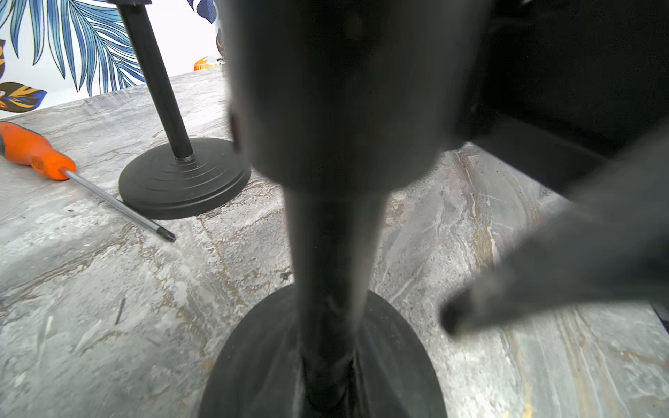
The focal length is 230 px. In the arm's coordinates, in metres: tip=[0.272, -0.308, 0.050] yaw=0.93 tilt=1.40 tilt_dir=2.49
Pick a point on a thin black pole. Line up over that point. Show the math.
Thin black pole: at (136, 25)
Where the gripper would land: (326, 371)
Error right in the image ≈ -0.132 m
Error up in the image ≈ 0.141 m
Image right, in the arm's axes = (cos(yaw), sin(yaw)) = (cos(0.93), sin(0.93)) = (0.598, 0.802)
Image up, in the arm's axes = (-sin(yaw), cos(yaw)) = (-0.802, 0.598)
Move = error right · image right + error up · image up = -0.132 · (0.598, 0.802) + 0.141 · (-0.802, 0.598) = (-0.192, -0.022) m
Goal = tip + move = (0.272, -0.308) + (-0.192, -0.022) = (0.080, -0.330) m
Distance to move = √((-0.192)² + (-0.022)²) = 0.193 m
Lined up to begin with (within 0.02 m)? 0.193 ≥ 0.02, so no
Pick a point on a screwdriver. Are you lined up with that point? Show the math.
Screwdriver: at (59, 167)
Where the gripper would land: (326, 371)
Error right in the image ≈ -0.249 m
Error up in the image ≈ 0.142 m
Image right, in the arm's axes = (cos(yaw), sin(yaw)) = (cos(0.93), sin(0.93)) = (0.598, 0.802)
Image up, in the arm's axes = (-sin(yaw), cos(yaw)) = (-0.802, 0.598)
Move = error right · image right + error up · image up = -0.249 · (0.598, 0.802) + 0.142 · (-0.802, 0.598) = (-0.263, -0.115) m
Goal = tip + move = (0.272, -0.308) + (-0.263, -0.115) = (0.009, -0.423) m
Distance to move = √((-0.263)² + (-0.115)²) = 0.287 m
Lined up (within 0.02 m)? 0.287 ≥ 0.02, so no
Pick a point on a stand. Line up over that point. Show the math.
Stand: at (186, 176)
Where the gripper would land: (326, 371)
Error right in the image ≈ -0.127 m
Error up in the image ≈ 0.131 m
Image right, in the arm's axes = (cos(yaw), sin(yaw)) = (cos(0.93), sin(0.93)) = (0.598, 0.802)
Image up, in the arm's axes = (-sin(yaw), cos(yaw)) = (-0.802, 0.598)
Move = error right · image right + error up · image up = -0.127 · (0.598, 0.802) + 0.131 · (-0.802, 0.598) = (-0.181, -0.024) m
Goal = tip + move = (0.272, -0.308) + (-0.181, -0.024) = (0.091, -0.332) m
Distance to move = √((-0.181)² + (-0.024)²) = 0.183 m
Lined up to begin with (within 0.02 m)? 0.183 ≥ 0.02, so no
